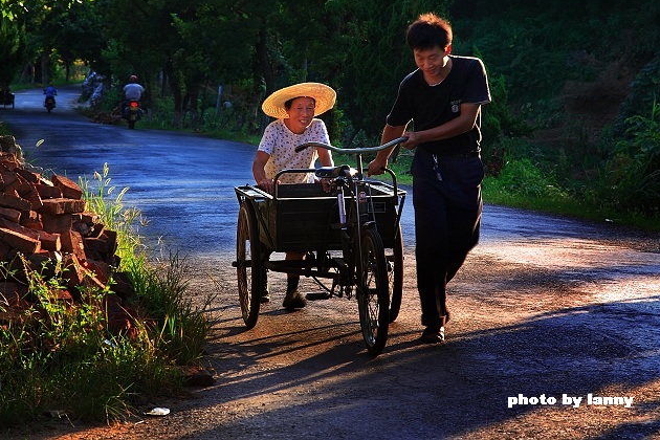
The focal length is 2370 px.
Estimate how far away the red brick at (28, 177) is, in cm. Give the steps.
Opposite edges: (14, 169), (39, 181)
Physical size ≈ 18.3 cm
Size in pixels = sqrt((39 - 14)^2 + (181 - 169)^2) = 28 px
Distance = focal length * physical size / size in pixels = 2370 * 18.3 / 28 = 1549.0 cm
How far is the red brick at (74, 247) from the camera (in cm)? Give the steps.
Opposite edges: (78, 232), (79, 259)
Physical size ≈ 17.0 cm
Size in pixels = sqrt((79 - 78)^2 + (259 - 232)^2) = 27 px
Distance = focal length * physical size / size in pixels = 2370 * 17.0 / 27 = 1492.2 cm
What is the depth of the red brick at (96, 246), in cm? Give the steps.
Opposite edges: (84, 245), (109, 245)
Physical size ≈ 16.7 cm
Size in pixels = 109 - 84 = 25 px
Distance = focal length * physical size / size in pixels = 2370 * 16.7 / 25 = 1583.2 cm
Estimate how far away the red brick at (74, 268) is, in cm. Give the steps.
Opposite edges: (73, 253), (73, 286)
Physical size ≈ 19.3 cm
Size in pixels = 286 - 253 = 33 px
Distance = focal length * physical size / size in pixels = 2370 * 19.3 / 33 = 1386.1 cm
